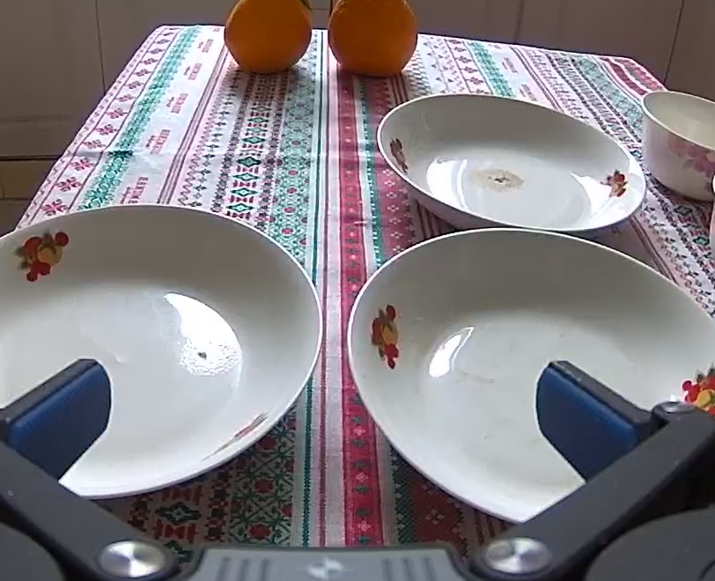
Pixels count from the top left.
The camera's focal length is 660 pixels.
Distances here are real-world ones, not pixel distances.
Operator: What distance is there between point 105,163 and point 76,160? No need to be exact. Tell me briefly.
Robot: It comes to 2 centimetres.
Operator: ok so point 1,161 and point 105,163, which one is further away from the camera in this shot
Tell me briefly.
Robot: point 1,161
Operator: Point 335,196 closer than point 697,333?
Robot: nope
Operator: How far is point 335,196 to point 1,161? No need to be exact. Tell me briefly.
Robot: Estimated: 118 centimetres.
